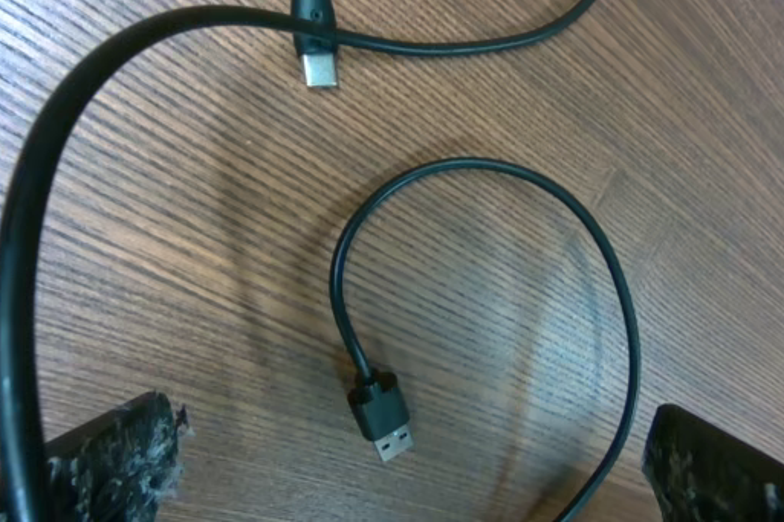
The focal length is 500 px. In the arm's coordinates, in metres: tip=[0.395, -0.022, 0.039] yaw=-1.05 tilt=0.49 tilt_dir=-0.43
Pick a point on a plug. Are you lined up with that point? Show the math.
Plug: pixel (378, 406)
Going straight down, the gripper lands at: (345, 340)
Gap right in the picture: about 0.008 m
Gap up in the picture: about -0.020 m
Picture right, in the arm's axes = (cos(yaw), sin(yaw)) = (cos(-1.05), sin(-1.05)) = (0.498, -0.867)
Picture up, in the arm's axes = (-sin(yaw), cos(yaw)) = (0.867, 0.498)
Move = gap right * picture right + gap up * picture up = 0.008 * (0.498, -0.867) + (-0.020) * (0.867, 0.498) = (-0.013, -0.017) m
Target = tip + move = (0.395, -0.022) + (-0.013, -0.017) = (0.382, -0.039) m
Distance to move = sqrt((-0.013)^2 + (-0.017)^2) = 0.021 m
Lined up (within 0.02 m)? 0.021 >= 0.02, so no
